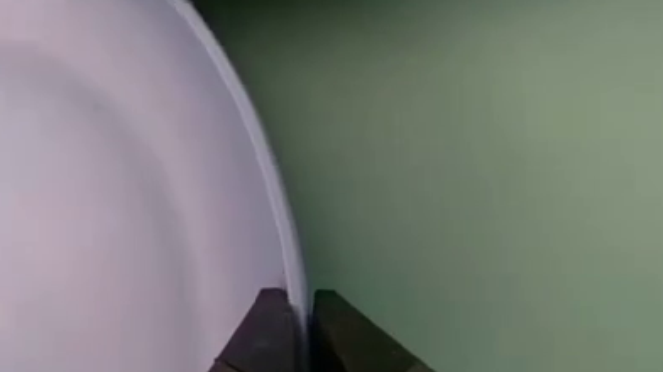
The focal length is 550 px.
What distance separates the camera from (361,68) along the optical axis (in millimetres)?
151

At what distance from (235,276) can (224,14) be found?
3.13 inches

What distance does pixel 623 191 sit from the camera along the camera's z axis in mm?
139

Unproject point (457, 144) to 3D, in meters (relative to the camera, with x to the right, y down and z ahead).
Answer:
(0.031, -0.010, 0.147)

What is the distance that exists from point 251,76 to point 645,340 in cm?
12.0

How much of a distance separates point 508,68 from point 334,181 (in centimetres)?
5.1

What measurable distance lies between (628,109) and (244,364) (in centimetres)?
11.3

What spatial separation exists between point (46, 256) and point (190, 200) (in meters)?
0.043

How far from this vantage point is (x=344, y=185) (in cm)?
15.4

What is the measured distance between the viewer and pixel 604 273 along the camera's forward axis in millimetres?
140

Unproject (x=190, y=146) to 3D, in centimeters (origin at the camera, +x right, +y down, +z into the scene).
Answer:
(-3.4, -0.9, 12.9)

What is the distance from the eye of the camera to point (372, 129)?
0.151 meters

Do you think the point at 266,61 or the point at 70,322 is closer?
the point at 70,322

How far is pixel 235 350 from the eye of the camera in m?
0.073

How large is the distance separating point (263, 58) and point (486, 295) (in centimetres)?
8.8

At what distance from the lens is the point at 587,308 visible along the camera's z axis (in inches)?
5.56

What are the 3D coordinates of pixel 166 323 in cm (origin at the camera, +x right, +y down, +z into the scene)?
(-4.0, 3.3, 12.6)

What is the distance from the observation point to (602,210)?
140mm

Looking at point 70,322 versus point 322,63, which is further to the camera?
point 322,63

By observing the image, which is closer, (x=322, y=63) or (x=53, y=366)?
(x=53, y=366)

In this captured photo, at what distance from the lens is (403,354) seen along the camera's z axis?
0.077 m
